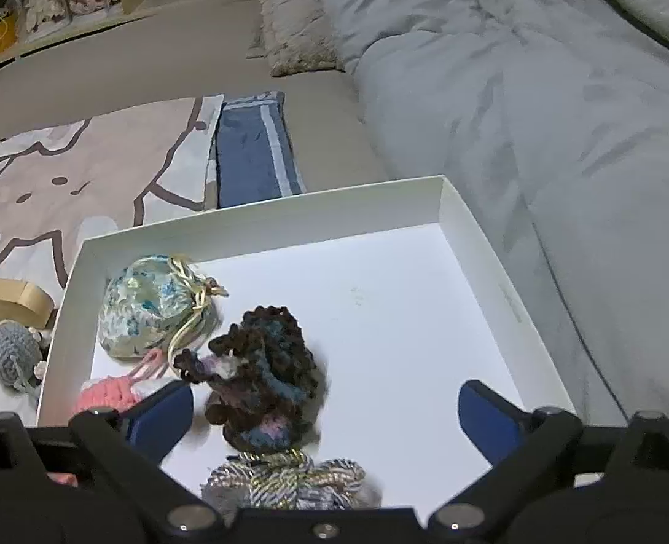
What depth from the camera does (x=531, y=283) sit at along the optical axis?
28.6 cm

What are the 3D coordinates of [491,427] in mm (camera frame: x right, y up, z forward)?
(41, -40, 109)

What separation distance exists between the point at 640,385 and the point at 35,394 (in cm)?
40.8

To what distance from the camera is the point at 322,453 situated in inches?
10.38

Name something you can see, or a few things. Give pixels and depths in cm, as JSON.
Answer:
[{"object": "folded blue cloth", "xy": [253, 148], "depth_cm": 49.6}, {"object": "grey crochet mouse", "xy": [13, 345], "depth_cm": 28.9}, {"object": "tan oval case", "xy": [13, 302], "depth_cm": 32.2}, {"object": "white box", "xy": [499, 271], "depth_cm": 29.6}, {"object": "pink crochet doll", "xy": [112, 391], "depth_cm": 24.7}, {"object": "floral pouch", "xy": [148, 302], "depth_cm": 31.5}]

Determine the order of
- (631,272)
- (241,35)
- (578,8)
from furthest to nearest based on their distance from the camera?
(241,35), (578,8), (631,272)

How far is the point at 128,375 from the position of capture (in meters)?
0.291

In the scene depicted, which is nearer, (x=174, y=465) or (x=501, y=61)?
(x=174, y=465)

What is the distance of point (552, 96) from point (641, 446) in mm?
328

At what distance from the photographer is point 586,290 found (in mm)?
235

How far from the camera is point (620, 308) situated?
0.209 meters

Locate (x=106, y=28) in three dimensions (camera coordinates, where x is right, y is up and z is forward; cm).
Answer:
(-56.7, 60.7, 92.0)

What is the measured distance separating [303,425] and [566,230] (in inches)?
8.01

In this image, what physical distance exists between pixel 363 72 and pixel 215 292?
0.336 metres

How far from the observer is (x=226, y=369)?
0.250 metres

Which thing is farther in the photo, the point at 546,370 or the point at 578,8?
the point at 578,8

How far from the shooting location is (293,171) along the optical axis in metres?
0.480

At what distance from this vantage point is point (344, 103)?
2.004 ft
